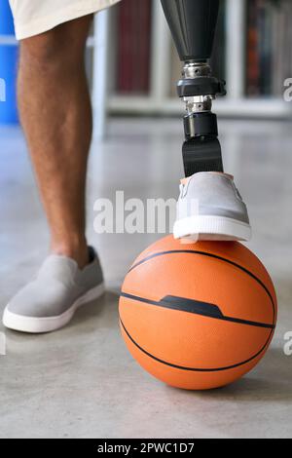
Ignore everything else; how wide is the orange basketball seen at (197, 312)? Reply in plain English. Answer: My estimate is 0.24m.
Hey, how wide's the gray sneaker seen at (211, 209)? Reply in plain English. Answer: 0.11m wide.
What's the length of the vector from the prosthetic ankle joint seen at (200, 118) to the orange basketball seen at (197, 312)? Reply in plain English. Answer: That's roughly 0.34m.
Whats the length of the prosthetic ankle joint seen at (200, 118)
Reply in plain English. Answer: About 0.18m.
